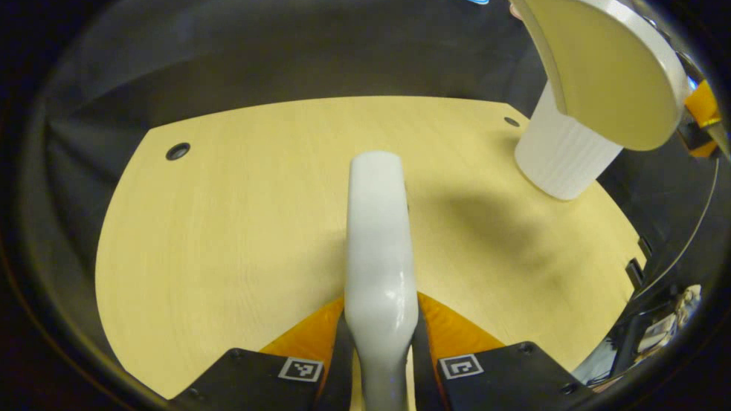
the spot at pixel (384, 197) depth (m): 0.148
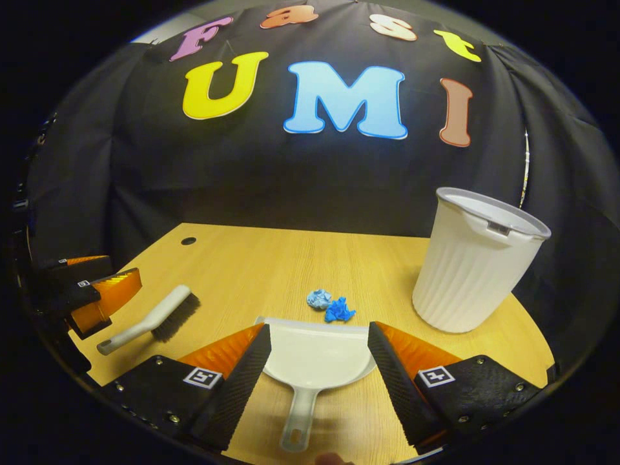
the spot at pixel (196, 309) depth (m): 0.347
